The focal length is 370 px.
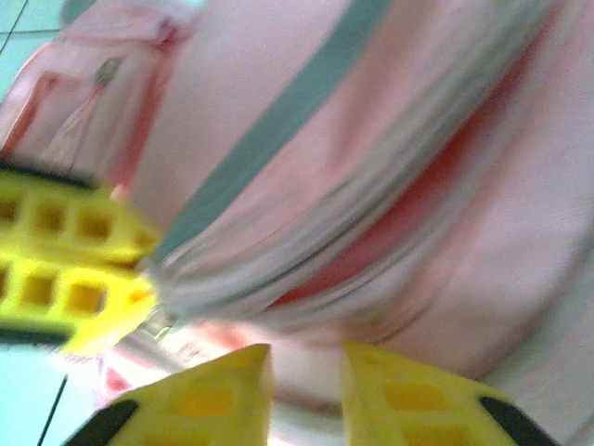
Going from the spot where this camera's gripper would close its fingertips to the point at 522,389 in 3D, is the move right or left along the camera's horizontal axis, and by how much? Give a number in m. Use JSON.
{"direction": "right", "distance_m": 0.048}

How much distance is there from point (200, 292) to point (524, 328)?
81 millimetres

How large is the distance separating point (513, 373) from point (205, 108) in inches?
5.02

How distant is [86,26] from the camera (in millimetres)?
226

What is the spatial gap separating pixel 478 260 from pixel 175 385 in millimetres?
69

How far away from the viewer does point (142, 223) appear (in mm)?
121

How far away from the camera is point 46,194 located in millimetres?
107

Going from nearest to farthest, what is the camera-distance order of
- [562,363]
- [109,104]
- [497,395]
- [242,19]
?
[497,395]
[562,363]
[242,19]
[109,104]

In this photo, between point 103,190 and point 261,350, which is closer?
point 261,350

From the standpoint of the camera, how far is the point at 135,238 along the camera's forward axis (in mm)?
118

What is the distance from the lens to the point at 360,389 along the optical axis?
0.220 feet

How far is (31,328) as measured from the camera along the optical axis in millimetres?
96

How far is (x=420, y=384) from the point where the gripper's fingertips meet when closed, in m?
0.032

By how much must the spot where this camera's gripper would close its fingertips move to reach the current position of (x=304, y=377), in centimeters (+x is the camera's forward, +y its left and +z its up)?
(2.9, -0.1, -1.6)

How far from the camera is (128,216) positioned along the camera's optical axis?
0.392 ft

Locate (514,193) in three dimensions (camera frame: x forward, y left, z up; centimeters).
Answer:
(8.4, -5.0, 0.8)

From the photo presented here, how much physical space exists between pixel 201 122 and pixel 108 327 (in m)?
0.078

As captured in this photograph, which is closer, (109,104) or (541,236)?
(541,236)

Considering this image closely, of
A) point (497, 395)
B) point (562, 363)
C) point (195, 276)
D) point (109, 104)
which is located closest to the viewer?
point (497, 395)

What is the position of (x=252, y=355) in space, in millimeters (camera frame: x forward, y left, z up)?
(82, 10, -29)

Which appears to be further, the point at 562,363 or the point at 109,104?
the point at 109,104

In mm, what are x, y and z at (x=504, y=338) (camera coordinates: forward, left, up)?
(81, -46, -25)

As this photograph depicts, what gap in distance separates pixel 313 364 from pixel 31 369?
26.6 cm

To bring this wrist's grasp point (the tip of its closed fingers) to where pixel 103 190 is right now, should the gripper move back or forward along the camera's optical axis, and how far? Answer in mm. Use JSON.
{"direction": "forward", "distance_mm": 24}

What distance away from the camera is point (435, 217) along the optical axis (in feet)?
0.277

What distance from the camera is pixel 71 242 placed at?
106 millimetres

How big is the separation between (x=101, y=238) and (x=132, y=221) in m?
0.010
